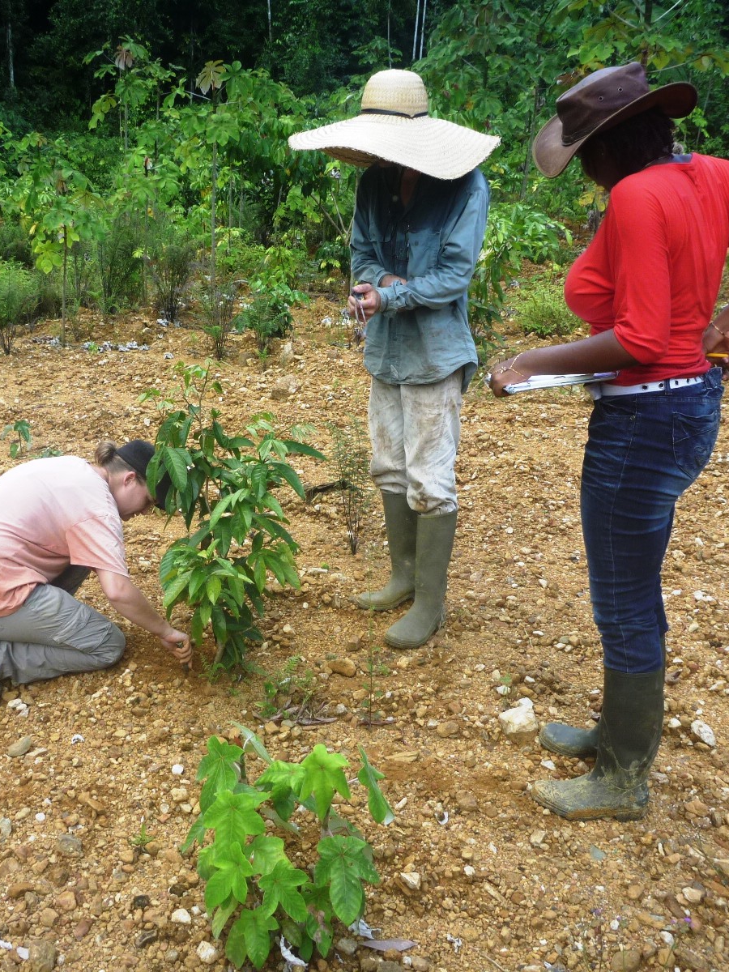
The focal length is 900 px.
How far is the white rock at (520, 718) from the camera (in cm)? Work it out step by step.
Opposite edges: (500, 721), (534, 712)
Actual size ≈ 9.9 cm
Apparent size = √((534 - 500)² + (721 - 712)²) = 35 px
Distance = focal length · actual size / apparent size = 900 · 9.9 / 35 = 254.6 cm
